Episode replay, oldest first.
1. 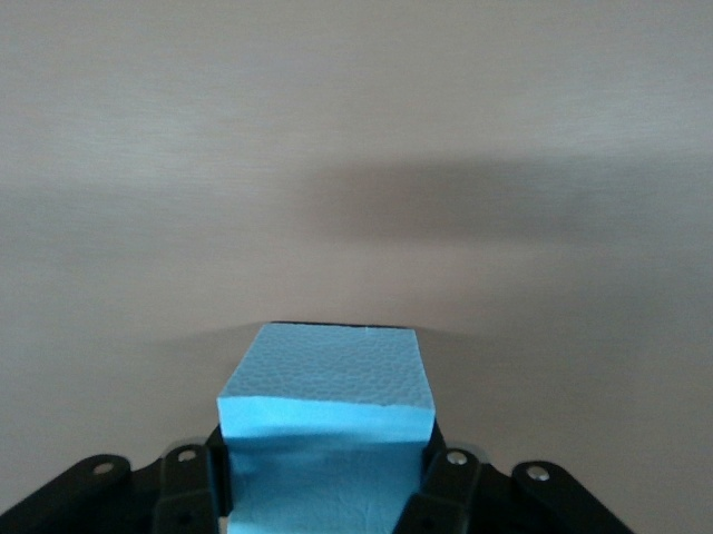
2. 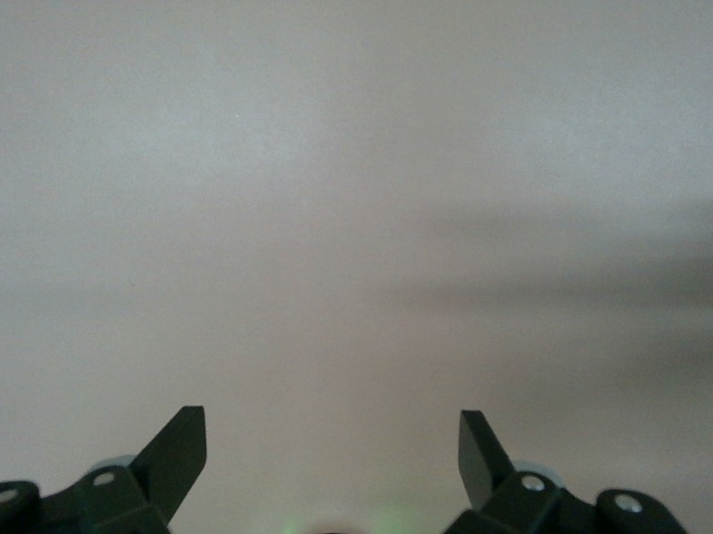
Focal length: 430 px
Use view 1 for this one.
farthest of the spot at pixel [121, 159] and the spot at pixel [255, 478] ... the spot at pixel [121, 159]
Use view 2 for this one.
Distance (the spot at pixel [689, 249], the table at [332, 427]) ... 54.7 cm
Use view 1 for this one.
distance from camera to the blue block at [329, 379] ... 12.8 cm
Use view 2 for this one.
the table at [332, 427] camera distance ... 62.4 cm
